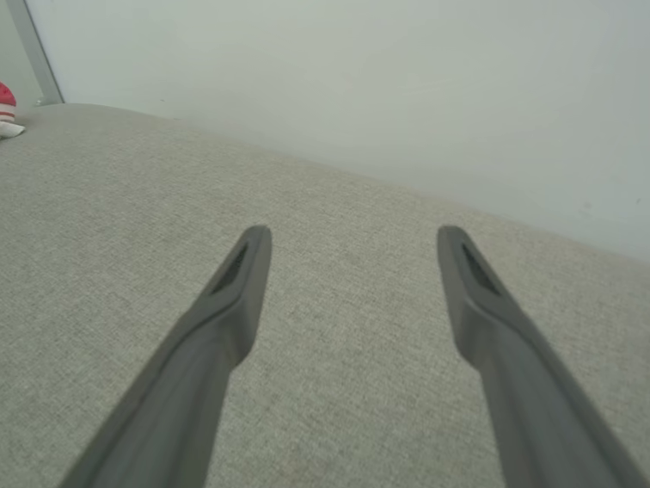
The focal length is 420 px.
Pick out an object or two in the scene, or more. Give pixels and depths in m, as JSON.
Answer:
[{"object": "pale wall", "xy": [404, 38], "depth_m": 0.407}]

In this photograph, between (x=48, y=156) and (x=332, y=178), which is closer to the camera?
(x=332, y=178)

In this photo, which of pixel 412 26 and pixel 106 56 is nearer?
pixel 412 26

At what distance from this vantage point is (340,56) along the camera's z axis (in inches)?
18.07

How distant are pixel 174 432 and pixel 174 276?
188 millimetres

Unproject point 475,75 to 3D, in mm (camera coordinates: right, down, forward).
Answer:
(146, -163, 387)

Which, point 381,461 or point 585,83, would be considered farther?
point 585,83

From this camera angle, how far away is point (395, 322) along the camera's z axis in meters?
0.211

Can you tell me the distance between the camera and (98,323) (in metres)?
0.216

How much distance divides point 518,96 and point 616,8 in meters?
0.102

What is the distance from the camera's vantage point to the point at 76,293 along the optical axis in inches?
9.19

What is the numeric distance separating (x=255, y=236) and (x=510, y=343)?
6.0 cm

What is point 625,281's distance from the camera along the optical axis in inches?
9.35

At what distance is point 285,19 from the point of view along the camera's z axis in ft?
1.560

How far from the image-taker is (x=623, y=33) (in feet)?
0.998

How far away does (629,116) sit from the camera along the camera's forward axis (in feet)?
1.093

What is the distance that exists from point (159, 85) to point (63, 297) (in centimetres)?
53.9

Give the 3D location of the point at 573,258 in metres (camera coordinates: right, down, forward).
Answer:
(0.157, 0.009, 0.255)
